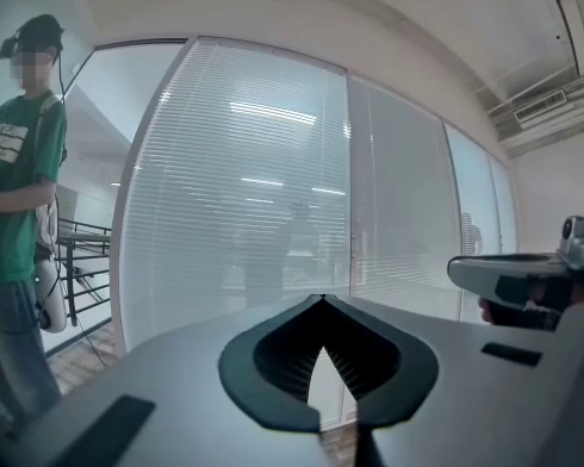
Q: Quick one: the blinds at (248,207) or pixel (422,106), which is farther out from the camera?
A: Pixel (422,106)
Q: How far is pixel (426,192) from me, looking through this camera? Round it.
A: 101 cm
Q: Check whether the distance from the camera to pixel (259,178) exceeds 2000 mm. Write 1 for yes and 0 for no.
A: 0
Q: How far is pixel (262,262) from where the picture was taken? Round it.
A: 79 cm
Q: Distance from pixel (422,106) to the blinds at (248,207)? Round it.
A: 171 cm
